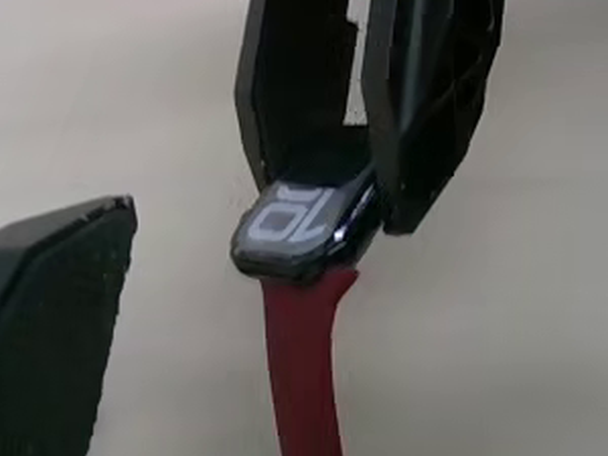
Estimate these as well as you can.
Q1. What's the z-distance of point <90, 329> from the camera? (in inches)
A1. roughly 3.6 in

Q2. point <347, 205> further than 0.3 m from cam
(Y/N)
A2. N

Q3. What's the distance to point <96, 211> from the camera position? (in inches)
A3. roughly 3.7 in

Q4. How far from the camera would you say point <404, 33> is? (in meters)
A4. roughly 0.138 m

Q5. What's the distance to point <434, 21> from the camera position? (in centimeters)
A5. roughly 13.6 cm

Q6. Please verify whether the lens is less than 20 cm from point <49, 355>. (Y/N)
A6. Y

